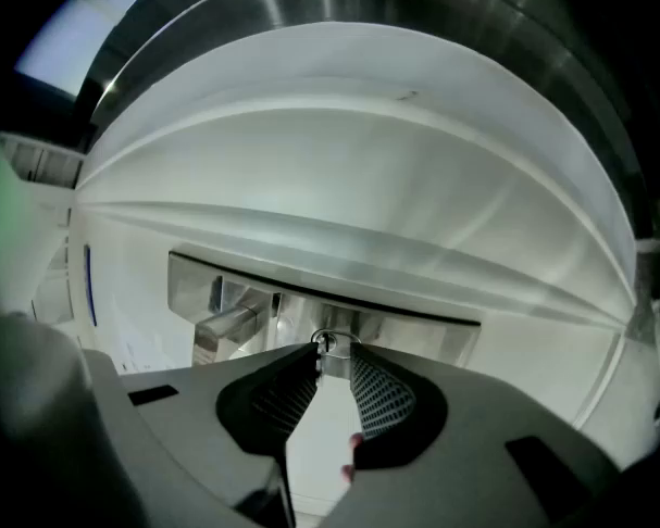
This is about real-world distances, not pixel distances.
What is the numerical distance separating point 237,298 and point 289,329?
0.166 ft

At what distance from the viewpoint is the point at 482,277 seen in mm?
83

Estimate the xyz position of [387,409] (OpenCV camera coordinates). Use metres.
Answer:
(0.030, 0.076, 0.066)

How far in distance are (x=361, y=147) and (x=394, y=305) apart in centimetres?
10.6

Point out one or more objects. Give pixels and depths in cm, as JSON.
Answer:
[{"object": "key", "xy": [330, 359], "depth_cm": 12.5}]

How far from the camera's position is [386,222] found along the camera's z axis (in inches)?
3.37

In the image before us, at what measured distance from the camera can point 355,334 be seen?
0.386ft

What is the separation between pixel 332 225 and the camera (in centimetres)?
9.2

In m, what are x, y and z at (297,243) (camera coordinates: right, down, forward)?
(-0.020, -0.012, 0.098)

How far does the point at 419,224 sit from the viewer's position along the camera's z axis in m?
0.08

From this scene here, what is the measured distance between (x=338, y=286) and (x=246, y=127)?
127mm

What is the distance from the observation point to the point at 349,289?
12.0 cm

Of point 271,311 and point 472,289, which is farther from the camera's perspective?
point 271,311

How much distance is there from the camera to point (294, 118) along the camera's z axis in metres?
0.08

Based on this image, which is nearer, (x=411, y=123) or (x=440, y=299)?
(x=411, y=123)

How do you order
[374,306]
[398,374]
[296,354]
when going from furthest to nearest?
[374,306], [296,354], [398,374]

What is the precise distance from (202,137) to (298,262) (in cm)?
12.1

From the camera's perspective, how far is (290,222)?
0.311ft
